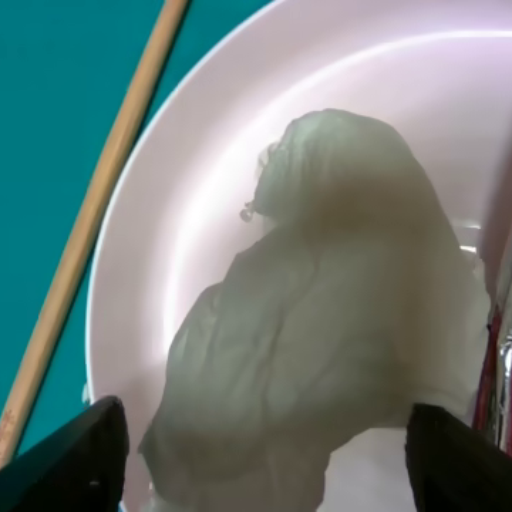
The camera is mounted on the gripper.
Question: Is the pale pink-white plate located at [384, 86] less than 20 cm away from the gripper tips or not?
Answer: Yes

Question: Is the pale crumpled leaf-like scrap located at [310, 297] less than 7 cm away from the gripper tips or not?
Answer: Yes

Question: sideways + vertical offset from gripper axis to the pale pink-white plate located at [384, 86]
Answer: 2.9 cm right, then 6.2 cm up

